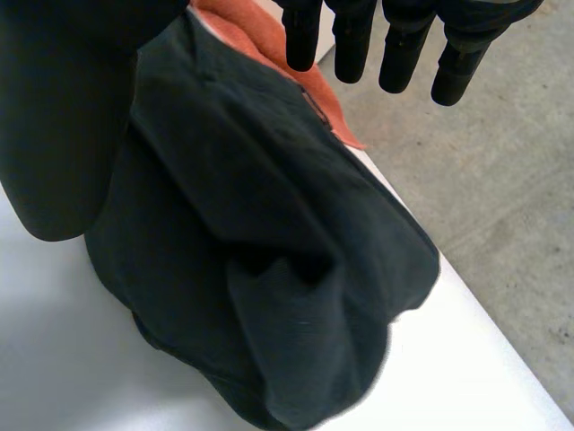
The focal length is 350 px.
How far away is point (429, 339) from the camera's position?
13.00 inches

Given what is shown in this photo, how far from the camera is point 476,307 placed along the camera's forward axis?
1.929 ft

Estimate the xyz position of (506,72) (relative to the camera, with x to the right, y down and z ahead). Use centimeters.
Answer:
(41.9, -26.4, 65.9)

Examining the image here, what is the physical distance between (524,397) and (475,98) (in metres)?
0.52

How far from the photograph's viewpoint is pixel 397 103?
2.572ft

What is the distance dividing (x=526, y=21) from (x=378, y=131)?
328 millimetres

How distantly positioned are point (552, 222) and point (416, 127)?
30.8cm

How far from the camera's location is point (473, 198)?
2.189 feet

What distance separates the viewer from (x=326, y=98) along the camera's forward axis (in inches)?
29.28

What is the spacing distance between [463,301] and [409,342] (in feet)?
0.98

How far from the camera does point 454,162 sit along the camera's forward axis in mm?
696

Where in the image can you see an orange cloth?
(256,46)

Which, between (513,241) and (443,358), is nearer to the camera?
(443,358)

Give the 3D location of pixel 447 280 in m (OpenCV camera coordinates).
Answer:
(0.260, 0.107, 0.557)

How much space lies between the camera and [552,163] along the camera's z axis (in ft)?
1.96

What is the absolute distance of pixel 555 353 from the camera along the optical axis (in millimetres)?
563

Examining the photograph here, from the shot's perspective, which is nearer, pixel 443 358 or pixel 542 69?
pixel 443 358

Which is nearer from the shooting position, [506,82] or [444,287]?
[444,287]
